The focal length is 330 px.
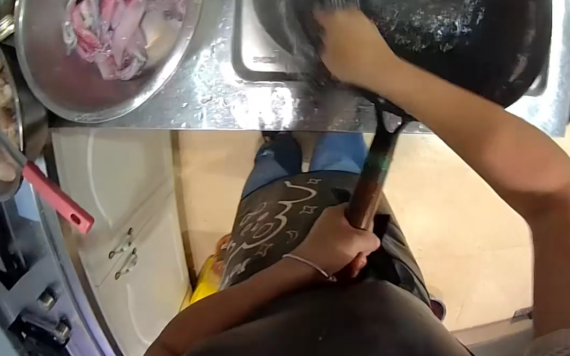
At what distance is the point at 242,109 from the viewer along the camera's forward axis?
42.9 cm

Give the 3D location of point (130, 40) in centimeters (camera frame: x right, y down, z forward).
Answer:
(-21.3, -17.3, 37.8)

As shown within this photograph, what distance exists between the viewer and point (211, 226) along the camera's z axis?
53.09 inches

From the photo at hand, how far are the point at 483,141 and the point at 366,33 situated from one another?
0.144 m

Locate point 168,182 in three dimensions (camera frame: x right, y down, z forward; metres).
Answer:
(-0.397, 0.023, 1.079)

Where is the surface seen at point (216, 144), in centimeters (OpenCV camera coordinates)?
(-24.9, -11.7, 117.9)

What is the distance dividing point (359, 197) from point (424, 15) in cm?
29.4

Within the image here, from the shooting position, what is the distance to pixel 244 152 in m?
1.180

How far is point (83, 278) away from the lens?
57.5 centimetres

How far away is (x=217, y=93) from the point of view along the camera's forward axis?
0.421 meters

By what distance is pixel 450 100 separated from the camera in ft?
0.779

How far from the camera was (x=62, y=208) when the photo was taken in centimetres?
35.1

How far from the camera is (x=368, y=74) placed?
0.270 m

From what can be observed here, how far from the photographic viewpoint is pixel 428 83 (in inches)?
9.76
